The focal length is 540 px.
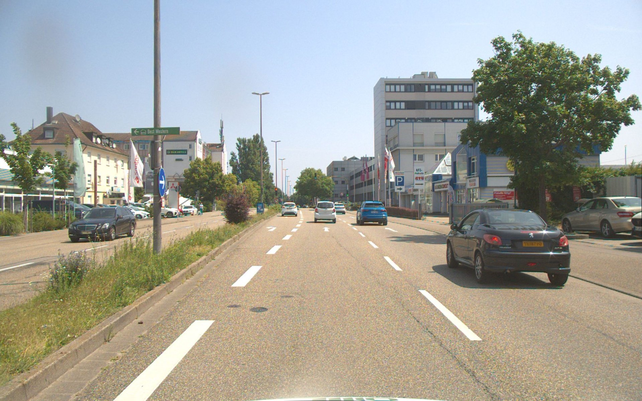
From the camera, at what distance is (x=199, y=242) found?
16.1 m

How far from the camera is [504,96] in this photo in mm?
22305

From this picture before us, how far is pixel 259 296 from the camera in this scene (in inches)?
359

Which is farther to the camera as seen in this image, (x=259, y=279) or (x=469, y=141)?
(x=469, y=141)

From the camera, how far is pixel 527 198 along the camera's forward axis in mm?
25149

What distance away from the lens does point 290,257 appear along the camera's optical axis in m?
15.8

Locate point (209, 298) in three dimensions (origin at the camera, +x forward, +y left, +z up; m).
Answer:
(8.86, 1.91, -1.59)

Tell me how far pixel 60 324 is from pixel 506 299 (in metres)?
6.58

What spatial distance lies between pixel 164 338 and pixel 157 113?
6.25 m

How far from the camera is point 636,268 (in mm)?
12223

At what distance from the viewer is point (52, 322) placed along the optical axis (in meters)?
6.35

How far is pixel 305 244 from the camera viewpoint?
67.6 ft

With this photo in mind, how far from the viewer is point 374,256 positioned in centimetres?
1597

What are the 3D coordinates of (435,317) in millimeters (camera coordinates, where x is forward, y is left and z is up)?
(7502, -1514, -1597)

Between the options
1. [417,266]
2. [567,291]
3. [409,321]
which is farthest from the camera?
[417,266]

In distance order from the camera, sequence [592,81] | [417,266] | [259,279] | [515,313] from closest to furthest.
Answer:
[515,313]
[259,279]
[417,266]
[592,81]

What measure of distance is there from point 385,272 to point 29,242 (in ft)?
68.0

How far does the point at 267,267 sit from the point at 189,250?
1.93m

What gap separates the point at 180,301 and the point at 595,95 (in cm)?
2038

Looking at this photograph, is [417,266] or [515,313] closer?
[515,313]

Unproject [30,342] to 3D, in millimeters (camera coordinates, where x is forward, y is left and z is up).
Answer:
(5476, 2997, -1404)

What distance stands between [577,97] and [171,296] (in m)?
21.1
